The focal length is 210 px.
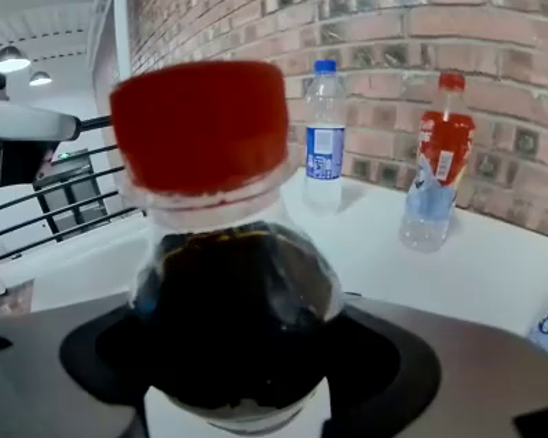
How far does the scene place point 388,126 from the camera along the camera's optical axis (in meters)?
0.382

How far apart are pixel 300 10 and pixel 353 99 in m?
0.264

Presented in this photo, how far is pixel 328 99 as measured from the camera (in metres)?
0.258

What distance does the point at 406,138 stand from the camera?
37.0 centimetres

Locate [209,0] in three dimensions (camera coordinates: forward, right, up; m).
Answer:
(0.485, -0.208, 0.789)

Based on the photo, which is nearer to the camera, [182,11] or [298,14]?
[298,14]

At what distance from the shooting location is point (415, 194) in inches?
9.68

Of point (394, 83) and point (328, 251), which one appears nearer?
point (328, 251)

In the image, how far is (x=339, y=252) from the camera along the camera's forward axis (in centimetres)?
27.9

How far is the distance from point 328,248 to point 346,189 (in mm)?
205

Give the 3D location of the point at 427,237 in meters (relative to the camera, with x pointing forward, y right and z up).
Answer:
(0.252, 0.203, -0.030)

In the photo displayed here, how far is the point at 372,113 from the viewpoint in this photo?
15.39 inches

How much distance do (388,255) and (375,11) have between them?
450 millimetres

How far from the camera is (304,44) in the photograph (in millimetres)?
401

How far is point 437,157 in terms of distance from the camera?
202 millimetres

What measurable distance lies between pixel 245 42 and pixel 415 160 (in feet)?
1.879

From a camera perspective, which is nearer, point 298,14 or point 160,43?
point 298,14

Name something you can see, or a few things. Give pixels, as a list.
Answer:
- dark cola bottle [214, 306]
